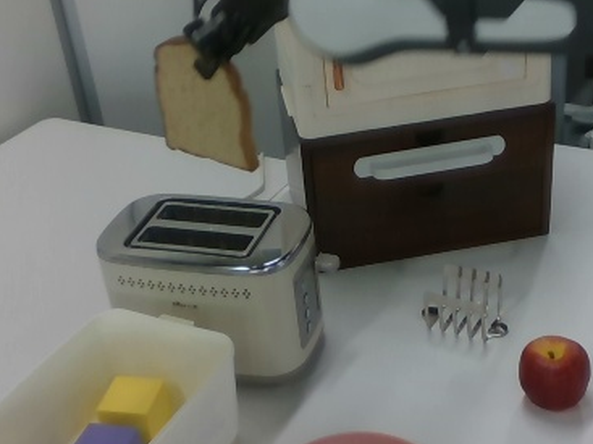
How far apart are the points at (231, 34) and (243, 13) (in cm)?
4.9
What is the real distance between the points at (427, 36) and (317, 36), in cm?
8.4
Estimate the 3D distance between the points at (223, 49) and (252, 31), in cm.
3.3
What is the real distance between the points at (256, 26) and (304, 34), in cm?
22.9
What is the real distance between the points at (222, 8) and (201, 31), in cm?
2.8
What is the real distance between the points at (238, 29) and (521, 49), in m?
0.34
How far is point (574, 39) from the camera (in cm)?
64.6
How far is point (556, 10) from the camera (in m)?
0.64
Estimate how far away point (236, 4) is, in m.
0.88
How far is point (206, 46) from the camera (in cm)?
90.5
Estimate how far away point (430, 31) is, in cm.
68.6
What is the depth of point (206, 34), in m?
0.91
